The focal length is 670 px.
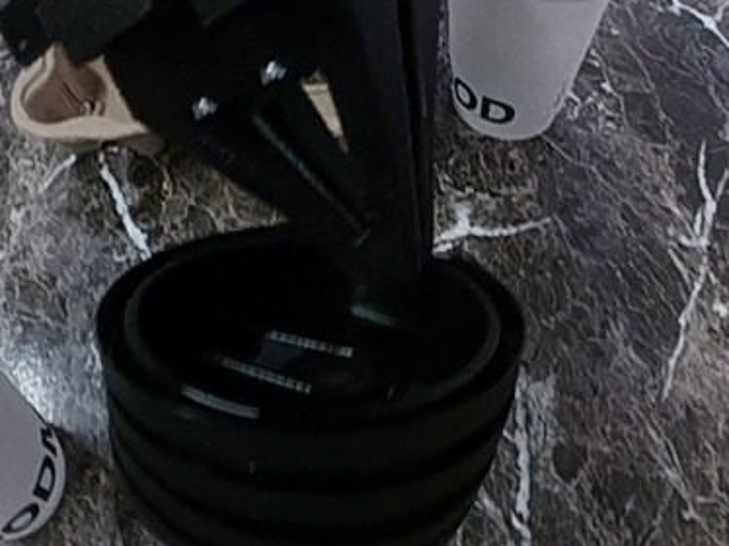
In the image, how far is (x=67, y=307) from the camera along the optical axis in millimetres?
309

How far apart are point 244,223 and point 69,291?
0.315 feet

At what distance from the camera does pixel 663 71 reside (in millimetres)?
392

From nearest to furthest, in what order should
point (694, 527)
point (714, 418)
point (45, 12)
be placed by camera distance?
point (45, 12), point (694, 527), point (714, 418)

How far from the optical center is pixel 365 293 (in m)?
0.17

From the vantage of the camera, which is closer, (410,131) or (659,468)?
(410,131)

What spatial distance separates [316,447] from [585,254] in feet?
0.81

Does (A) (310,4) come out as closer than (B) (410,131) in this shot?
Yes

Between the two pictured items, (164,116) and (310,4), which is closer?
(310,4)

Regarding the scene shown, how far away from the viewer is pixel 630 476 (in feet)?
0.87

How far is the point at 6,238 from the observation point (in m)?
0.33

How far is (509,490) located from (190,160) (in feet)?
0.77

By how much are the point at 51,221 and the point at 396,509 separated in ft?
0.96

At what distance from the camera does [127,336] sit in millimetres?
129

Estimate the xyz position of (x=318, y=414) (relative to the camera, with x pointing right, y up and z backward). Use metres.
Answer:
(-0.008, -0.024, -0.110)

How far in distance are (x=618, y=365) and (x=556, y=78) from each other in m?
0.14

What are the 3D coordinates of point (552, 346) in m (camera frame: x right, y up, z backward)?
(0.086, -0.033, -0.297)

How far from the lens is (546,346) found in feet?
0.97

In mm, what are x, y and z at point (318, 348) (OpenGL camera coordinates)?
(-11, -17, -155)

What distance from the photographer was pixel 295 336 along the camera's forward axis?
159 mm

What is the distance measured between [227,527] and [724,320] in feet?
0.91

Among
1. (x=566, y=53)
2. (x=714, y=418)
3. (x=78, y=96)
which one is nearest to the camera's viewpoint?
(x=714, y=418)

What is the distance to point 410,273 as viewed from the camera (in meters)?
0.16
